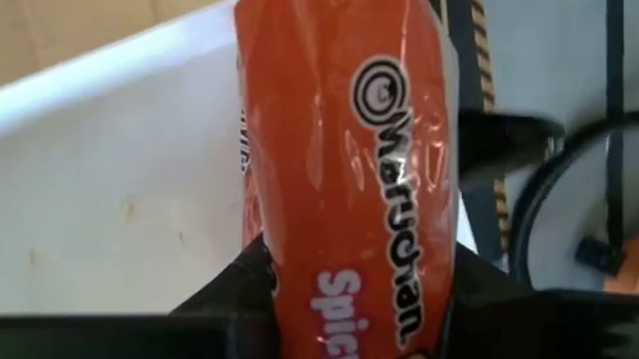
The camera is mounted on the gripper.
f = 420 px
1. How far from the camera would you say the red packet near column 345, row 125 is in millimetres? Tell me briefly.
59 mm or so.
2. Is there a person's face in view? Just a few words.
No, no real face visible.
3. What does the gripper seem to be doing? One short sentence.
It seems to be holding or picking up a packet of Maruchan noodles.
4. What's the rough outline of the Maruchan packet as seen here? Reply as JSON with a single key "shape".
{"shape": "elongated rectangle"}
